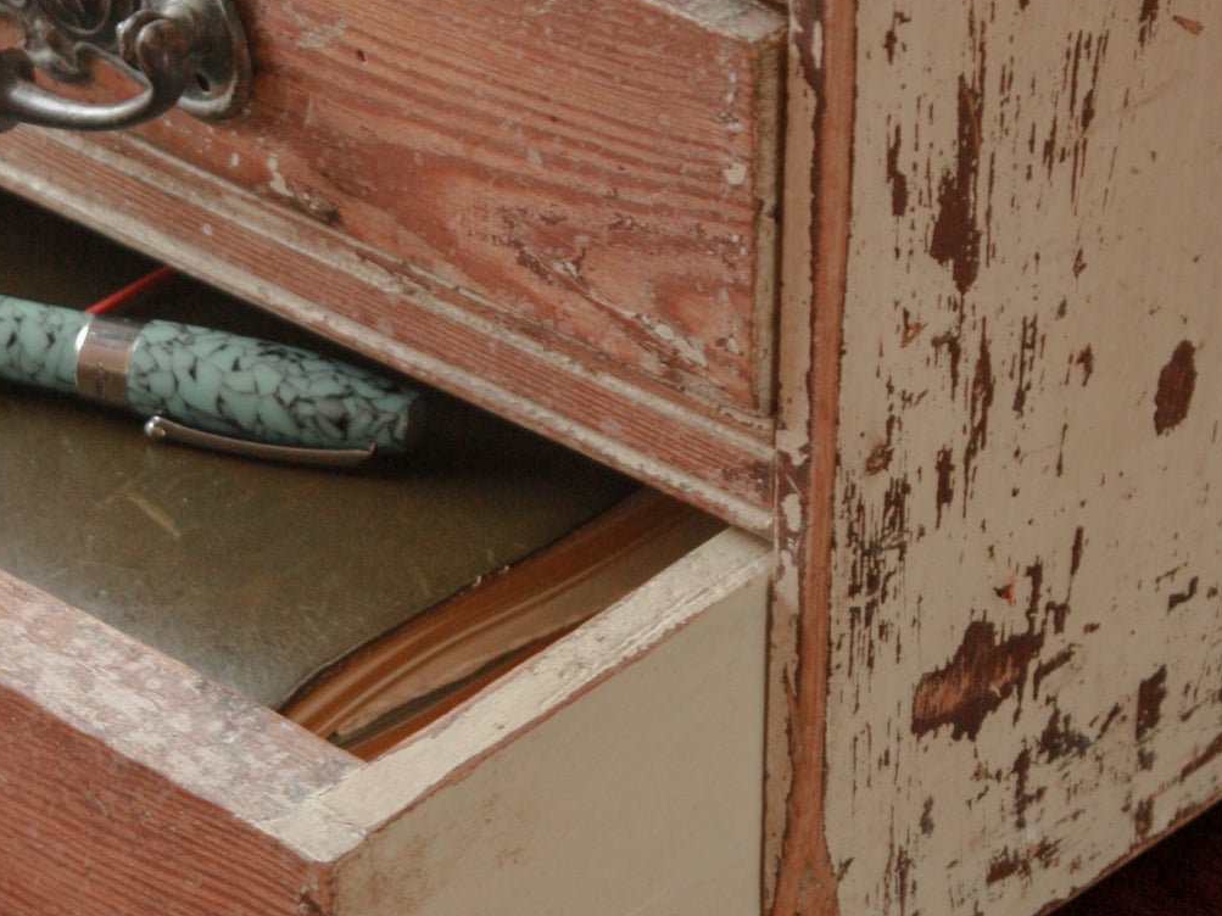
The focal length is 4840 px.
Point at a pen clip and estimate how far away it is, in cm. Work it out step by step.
Location: (257, 446)
Opposite edges: (146, 430), (368, 462)
Span in pixels = √((368 - 146)² + (462 - 430)²) = 224 px
Physical span ≈ 4.0 cm
Distance = focal length · physical span / span in pixels = 4840 · 4.0 / 224 = 86.4 cm
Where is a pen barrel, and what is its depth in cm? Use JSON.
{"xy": [67, 351], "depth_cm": 87.9}
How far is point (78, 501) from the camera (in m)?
0.863
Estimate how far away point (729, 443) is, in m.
0.778
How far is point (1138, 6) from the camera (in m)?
0.775
